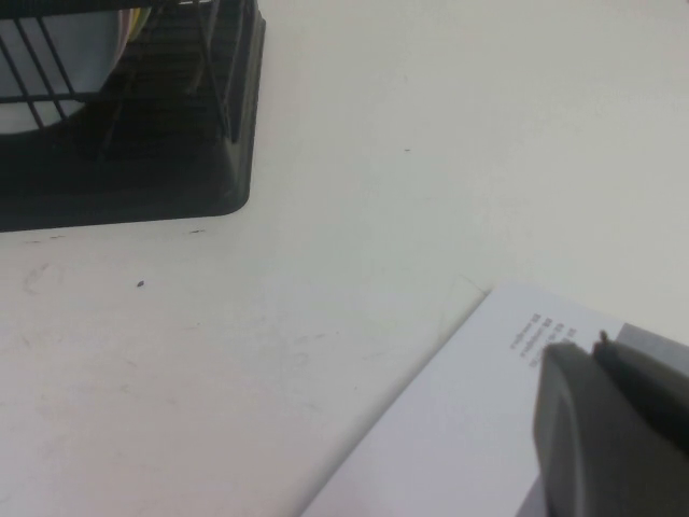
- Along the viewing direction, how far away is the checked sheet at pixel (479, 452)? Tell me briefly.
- I can't spot any checked sheet.
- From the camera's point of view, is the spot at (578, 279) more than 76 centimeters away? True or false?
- False.
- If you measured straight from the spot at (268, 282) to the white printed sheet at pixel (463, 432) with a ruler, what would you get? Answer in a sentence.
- Measured point to point, the spot at (268, 282) and the white printed sheet at pixel (463, 432) are 12.3 centimeters apart.
